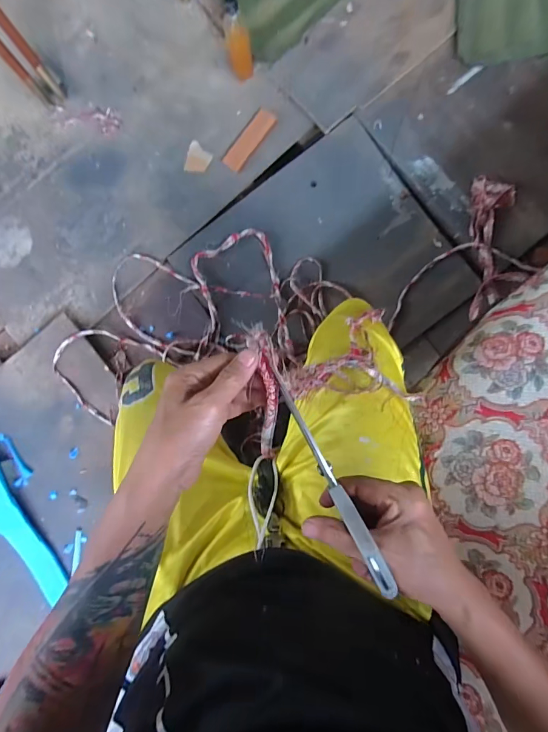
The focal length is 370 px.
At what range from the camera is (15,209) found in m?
1.027

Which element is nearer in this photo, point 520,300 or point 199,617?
point 199,617

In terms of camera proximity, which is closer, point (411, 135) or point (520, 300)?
point (520, 300)

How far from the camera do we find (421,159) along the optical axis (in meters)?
0.952

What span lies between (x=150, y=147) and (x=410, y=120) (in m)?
0.701

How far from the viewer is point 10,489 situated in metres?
0.951

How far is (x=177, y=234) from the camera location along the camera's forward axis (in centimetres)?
97.8

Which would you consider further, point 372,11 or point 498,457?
point 372,11

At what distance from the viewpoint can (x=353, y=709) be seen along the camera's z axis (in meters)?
0.264

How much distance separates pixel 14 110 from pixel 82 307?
2.040 ft

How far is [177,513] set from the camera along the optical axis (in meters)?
0.445

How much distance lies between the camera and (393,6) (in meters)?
0.961

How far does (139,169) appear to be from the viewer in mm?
1005

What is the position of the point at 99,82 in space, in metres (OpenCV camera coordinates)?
(-0.498, -0.807, 1.041)

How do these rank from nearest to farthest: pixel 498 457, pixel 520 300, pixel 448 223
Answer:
pixel 498 457 → pixel 520 300 → pixel 448 223

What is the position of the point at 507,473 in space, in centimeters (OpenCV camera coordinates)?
(28.7, 13.2, 45.0)

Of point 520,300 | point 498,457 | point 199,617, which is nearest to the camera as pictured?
point 199,617

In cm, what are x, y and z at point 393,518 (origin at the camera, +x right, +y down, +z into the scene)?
(9.8, 12.5, 30.1)

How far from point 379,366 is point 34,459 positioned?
0.951 m

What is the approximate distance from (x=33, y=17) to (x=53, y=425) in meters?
1.176

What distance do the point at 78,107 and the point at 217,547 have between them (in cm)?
122.2

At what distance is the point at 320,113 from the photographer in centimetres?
97.1

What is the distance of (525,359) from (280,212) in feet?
2.308
